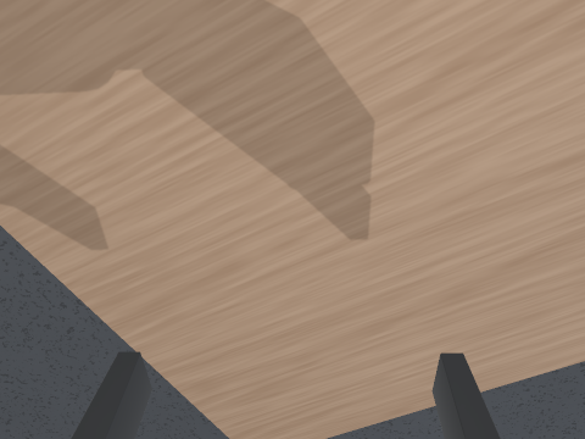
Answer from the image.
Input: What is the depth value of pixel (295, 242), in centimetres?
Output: 14.1 cm
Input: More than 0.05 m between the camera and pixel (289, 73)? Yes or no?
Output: yes
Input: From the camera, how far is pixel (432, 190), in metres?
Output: 0.130 m
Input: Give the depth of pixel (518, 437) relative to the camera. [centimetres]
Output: 20.2 cm
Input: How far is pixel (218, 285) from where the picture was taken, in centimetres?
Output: 15.1 cm
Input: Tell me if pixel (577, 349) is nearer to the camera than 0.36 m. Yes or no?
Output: yes
